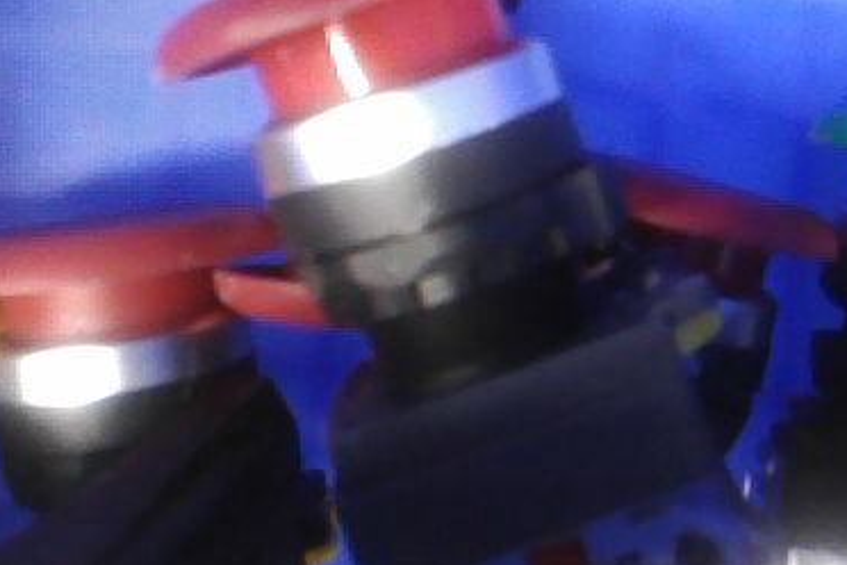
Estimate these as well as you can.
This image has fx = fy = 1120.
[request] if the gripper shifts left, is it moving toward the large red mushroom-head button located at (392, 10)? (Y/N)
[reply] Y.
[request] With the large red mushroom-head button located at (392, 10) as the reference, is the red-capped button located at (732, 228) to its left or right in the image?
[reply] right
[request] For the large red mushroom-head button located at (392, 10) to reach the red-capped button located at (732, 228), which vertical direction in the image does it need to move?
[reply] down
